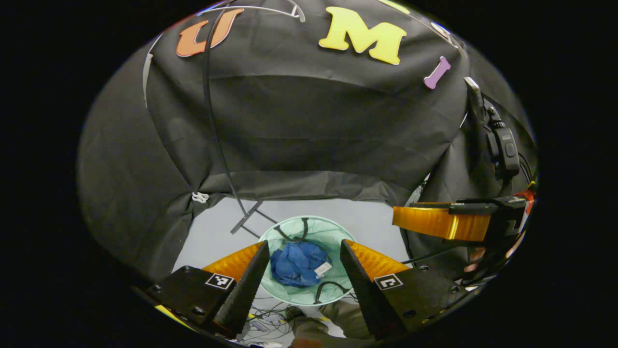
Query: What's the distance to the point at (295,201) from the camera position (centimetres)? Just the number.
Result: 104.3
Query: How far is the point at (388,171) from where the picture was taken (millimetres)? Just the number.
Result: 841
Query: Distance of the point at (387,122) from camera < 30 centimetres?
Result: nope
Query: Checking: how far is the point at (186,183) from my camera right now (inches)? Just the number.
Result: 28.8
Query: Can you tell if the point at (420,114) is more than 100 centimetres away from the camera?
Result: nope
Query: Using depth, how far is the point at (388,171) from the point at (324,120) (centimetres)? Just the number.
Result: 53.9
